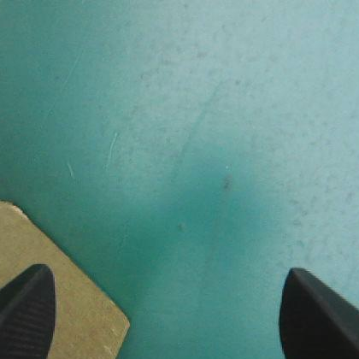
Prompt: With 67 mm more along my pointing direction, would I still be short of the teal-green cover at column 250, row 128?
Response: Yes.

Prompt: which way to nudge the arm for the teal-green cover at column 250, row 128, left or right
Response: right

